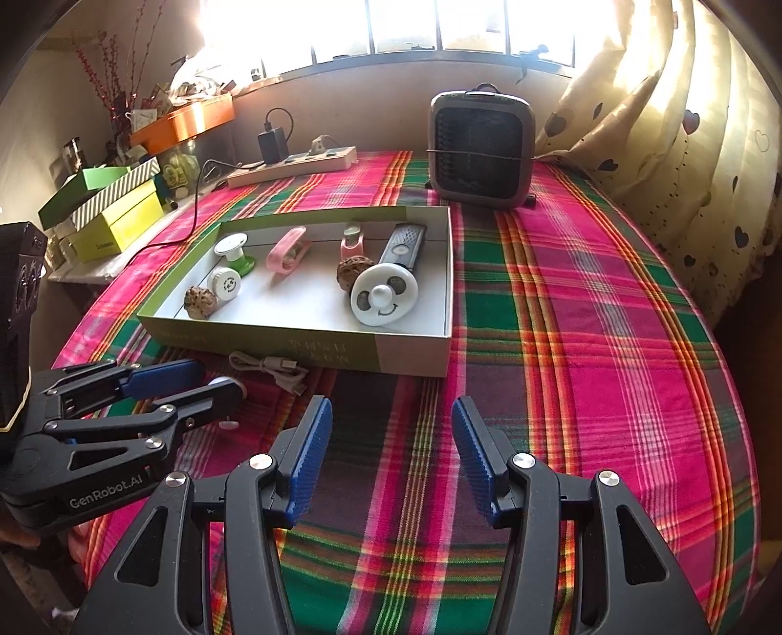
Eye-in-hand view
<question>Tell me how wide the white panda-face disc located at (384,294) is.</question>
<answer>roughly 4.4 cm</answer>
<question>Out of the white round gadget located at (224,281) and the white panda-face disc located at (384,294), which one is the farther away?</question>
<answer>the white round gadget</answer>
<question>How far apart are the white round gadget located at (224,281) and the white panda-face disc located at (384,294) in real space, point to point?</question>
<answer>roughly 13.8 cm</answer>
